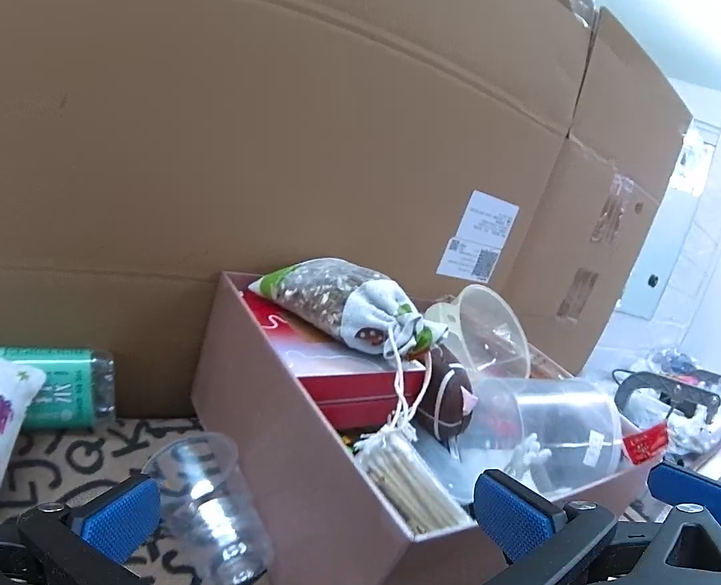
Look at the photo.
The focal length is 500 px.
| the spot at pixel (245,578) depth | 25.2 cm |
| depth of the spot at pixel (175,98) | 30.1 cm |
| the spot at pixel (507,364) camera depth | 38.5 cm |
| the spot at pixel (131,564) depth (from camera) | 23.5 cm |
